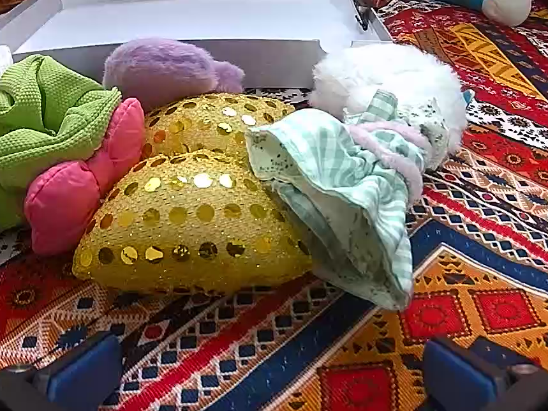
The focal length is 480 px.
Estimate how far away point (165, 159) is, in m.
0.173
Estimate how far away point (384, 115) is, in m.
0.189
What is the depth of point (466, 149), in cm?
24.7
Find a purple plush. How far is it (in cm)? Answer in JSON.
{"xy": [159, 71], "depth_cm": 19.6}
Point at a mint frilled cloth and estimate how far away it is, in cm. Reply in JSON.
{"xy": [350, 178], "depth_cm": 15.4}
